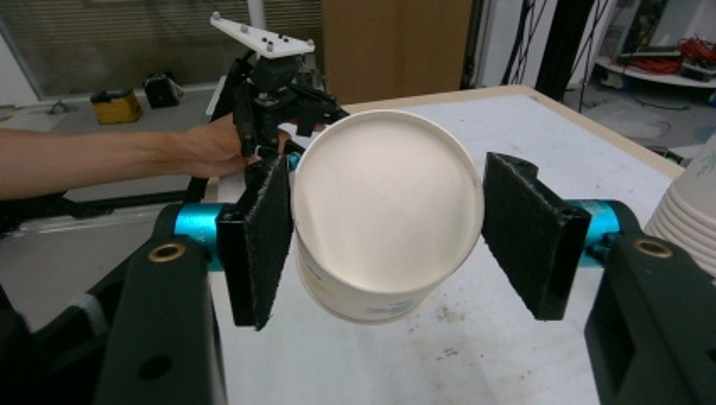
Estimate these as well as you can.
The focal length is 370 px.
In this image, the depth of the point at 715,152 is roughly 20.6cm.
From the viewpoint of this photo, the cup at 384,211 is 10.8cm away.
Out of the point at 583,345 and the point at 164,46, the one further from the camera is the point at 164,46.
